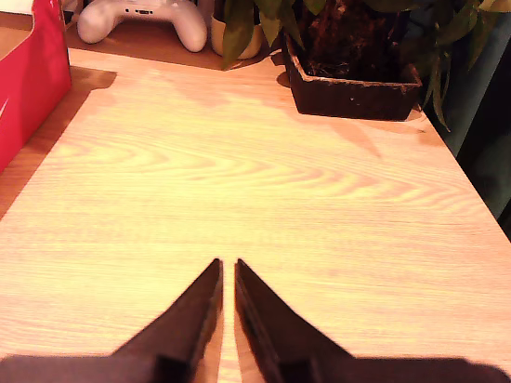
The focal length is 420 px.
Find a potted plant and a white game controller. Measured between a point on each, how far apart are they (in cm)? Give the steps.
Potted plant: pixel (356, 86), depth ≈ 40.8 cm
White game controller: pixel (141, 8), depth ≈ 52.5 cm
Difference in the image plane ≈ 25.9 cm
Depth difference = 52.5 - 40.8 = 11.7 cm
Total distance = sqrt(difference in the image plane^2 + depth difference^2) = sqrt(25.9^2 + 11.7^2) = 28.4 cm
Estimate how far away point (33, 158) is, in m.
0.343
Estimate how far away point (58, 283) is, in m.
0.253
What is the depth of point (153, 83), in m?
0.462
